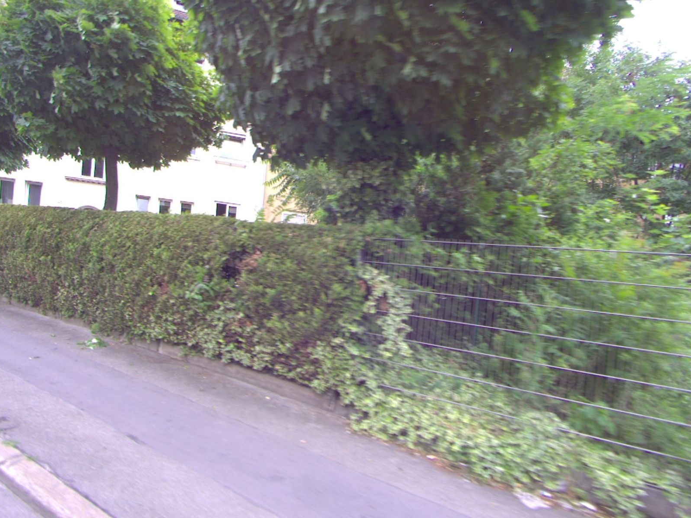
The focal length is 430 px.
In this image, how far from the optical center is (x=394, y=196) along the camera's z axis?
4.10 meters

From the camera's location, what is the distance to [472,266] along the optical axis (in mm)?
3771

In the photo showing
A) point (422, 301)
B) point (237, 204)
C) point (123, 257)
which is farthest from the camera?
point (237, 204)

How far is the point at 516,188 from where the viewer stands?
538cm

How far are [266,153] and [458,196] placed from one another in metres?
2.12

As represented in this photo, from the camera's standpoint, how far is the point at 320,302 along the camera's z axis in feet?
12.4

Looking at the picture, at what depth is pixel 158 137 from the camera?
6062mm

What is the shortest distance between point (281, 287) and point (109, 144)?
4.08 m

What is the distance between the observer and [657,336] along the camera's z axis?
3.39 metres

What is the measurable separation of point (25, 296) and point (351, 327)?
19.2 feet

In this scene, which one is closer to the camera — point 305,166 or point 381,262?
point 381,262

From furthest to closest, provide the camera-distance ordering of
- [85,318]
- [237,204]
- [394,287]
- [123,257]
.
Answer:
[237,204] > [85,318] > [123,257] > [394,287]

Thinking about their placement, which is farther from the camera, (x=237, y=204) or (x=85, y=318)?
(x=237, y=204)

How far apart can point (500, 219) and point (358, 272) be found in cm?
179

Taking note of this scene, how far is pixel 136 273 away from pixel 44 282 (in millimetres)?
2245

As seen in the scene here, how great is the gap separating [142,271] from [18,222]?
3.28 meters

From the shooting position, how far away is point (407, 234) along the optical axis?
12.5 ft

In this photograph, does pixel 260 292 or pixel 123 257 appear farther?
pixel 123 257

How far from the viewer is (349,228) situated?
13.1 ft

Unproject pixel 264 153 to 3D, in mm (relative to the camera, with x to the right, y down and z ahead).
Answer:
(-808, -1010, 4217)

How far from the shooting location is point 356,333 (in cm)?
364

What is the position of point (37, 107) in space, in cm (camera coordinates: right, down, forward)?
(-399, -188, 537)

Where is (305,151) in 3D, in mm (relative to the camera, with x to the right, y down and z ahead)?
(-368, -941, 3905)
